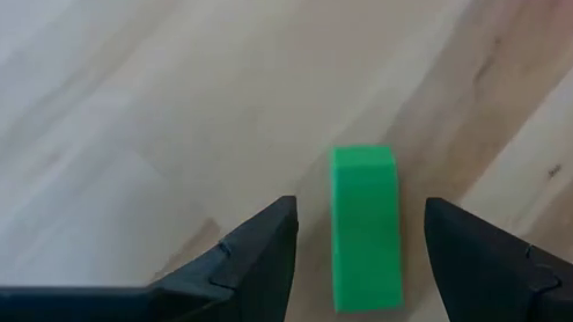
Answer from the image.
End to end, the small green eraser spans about 5.0 cm.
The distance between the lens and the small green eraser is 11.3 cm.
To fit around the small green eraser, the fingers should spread 2.0 cm.
